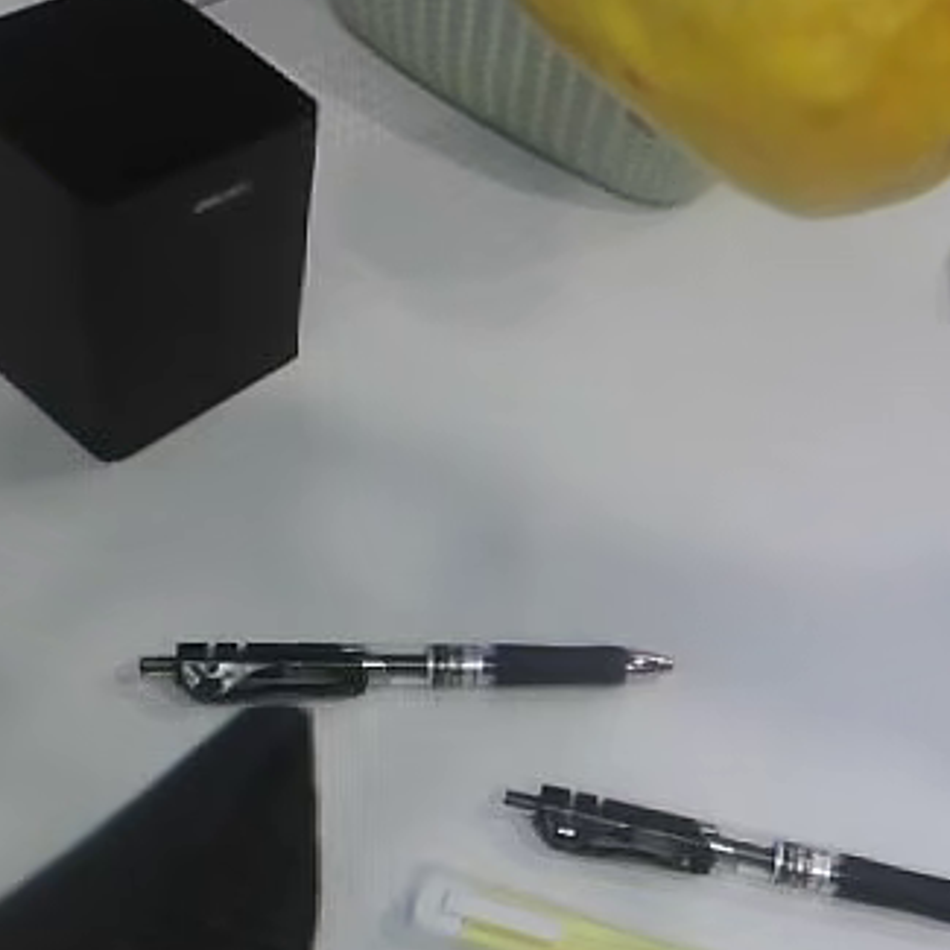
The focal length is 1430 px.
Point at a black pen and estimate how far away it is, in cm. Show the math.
Position in the image: (214, 670)
Endpoints: (141, 672), (662, 672)
Apparent size = 662 - 141 = 521 px
Physical size ~ 14.3 cm
Depth = focal length * physical size / apparent size = 1430 * 14.3 / 521 = 39.2 cm
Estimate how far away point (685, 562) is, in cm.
45.4
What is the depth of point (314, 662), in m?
0.389
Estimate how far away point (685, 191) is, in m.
0.558
